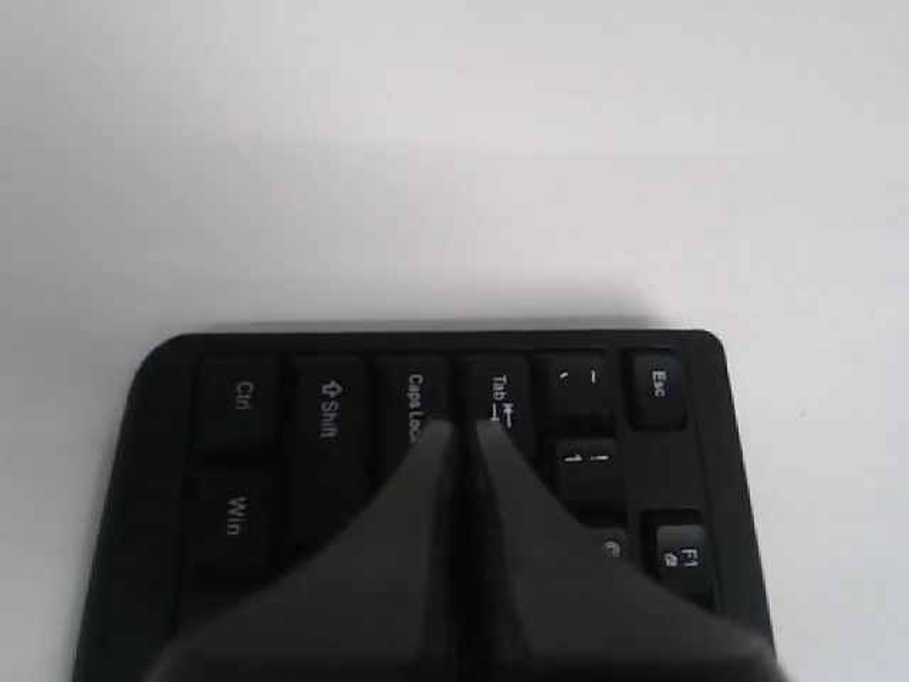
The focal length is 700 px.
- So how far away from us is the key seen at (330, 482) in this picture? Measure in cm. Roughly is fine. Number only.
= 15
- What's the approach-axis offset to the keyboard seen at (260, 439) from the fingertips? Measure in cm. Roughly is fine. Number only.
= 3
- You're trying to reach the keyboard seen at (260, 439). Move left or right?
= left
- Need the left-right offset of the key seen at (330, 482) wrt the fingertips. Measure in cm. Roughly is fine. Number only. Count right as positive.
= -3
